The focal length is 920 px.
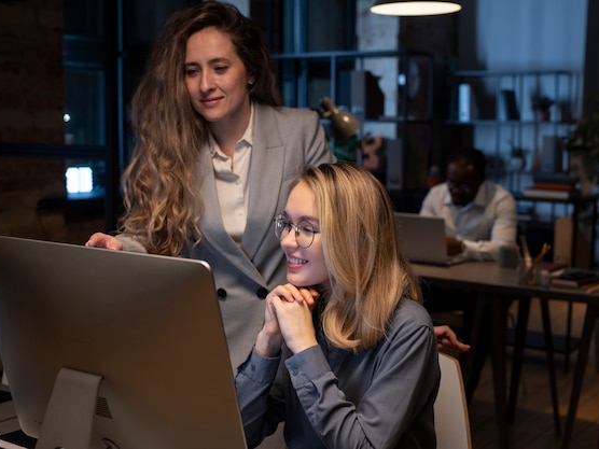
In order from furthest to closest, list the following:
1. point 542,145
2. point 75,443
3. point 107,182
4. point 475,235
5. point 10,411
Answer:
point 542,145 → point 475,235 → point 107,182 → point 10,411 → point 75,443

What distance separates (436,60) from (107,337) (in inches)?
311

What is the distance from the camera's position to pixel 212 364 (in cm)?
124

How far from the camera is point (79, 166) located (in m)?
3.38

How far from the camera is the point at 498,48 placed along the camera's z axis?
9.29 meters

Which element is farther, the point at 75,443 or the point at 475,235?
the point at 475,235

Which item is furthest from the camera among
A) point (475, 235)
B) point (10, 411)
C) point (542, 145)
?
point (542, 145)

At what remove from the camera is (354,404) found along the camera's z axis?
1.67 meters

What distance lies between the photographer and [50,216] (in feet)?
11.8

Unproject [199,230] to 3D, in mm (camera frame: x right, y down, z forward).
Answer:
(-238, 15, 2204)

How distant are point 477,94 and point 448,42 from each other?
23.4 inches

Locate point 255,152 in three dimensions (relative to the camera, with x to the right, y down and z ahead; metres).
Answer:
(-0.11, -0.18, 2.27)

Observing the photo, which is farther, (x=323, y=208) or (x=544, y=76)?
(x=544, y=76)

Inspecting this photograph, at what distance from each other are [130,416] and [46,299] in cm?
21

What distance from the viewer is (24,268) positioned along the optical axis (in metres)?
1.36

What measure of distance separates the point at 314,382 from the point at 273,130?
3.01 feet

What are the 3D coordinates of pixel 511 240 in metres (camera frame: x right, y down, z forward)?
(1.05, 0.08, 4.58)

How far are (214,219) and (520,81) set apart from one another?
288 inches

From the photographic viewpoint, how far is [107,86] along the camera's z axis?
10.5 ft

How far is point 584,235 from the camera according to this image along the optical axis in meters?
7.86

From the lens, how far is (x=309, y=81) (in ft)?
26.6

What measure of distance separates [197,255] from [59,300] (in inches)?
36.1

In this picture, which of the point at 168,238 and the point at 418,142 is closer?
the point at 168,238
